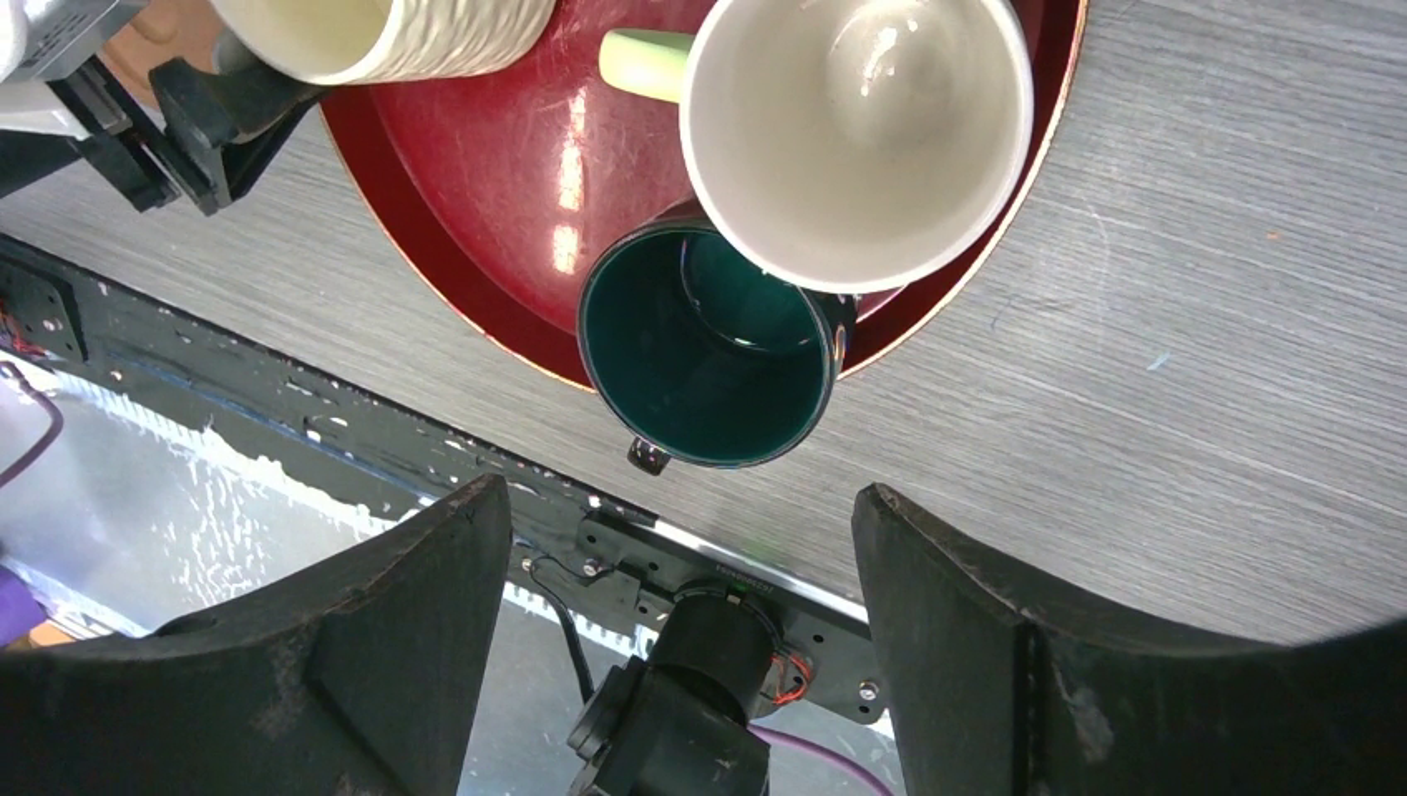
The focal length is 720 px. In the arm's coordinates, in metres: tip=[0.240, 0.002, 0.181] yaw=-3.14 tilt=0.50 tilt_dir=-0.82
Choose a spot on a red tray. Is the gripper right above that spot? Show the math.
Red tray: at (515, 165)
Spot straight below the gripper: (833, 252)
Error right in the picture ~ -0.145 m
Error up in the picture ~ 0.024 m
Picture right, in the arm's axes = (cos(yaw), sin(yaw)) = (cos(-3.14), sin(-3.14)) = (-1.000, -0.002)
Picture up, in the arm's axes = (-sin(yaw), cos(yaw)) = (0.002, -1.000)
Move = error right * picture right + error up * picture up = -0.145 * (-1.000, -0.002) + 0.024 * (0.002, -1.000) = (0.145, -0.024) m
New position = tip + move = (0.240, 0.002) + (0.145, -0.024) = (0.385, -0.022) m
Distance to move = sqrt(0.145**2 + (-0.024)**2) = 0.147 m
Lined up (within 0.02 m)? 0.147 >= 0.02, so no
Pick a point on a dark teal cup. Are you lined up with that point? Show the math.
Dark teal cup: at (710, 340)
Spot straight below the gripper: (833, 252)
Error right in the picture ~ -0.046 m
Error up in the picture ~ -0.040 m
Picture right, in the arm's axes = (cos(yaw), sin(yaw)) = (cos(-3.14), sin(-3.14)) = (-1.000, -0.002)
Picture up, in the arm's axes = (-sin(yaw), cos(yaw)) = (0.002, -1.000)
Move = error right * picture right + error up * picture up = -0.046 * (-1.000, -0.002) + (-0.040) * (0.002, -1.000) = (0.046, 0.040) m
New position = tip + move = (0.240, 0.002) + (0.046, 0.040) = (0.286, 0.042) m
Distance to move = sqrt(0.046**2 + 0.040**2) = 0.061 m
Lined up (within 0.02 m)? 0.061 >= 0.02, so no
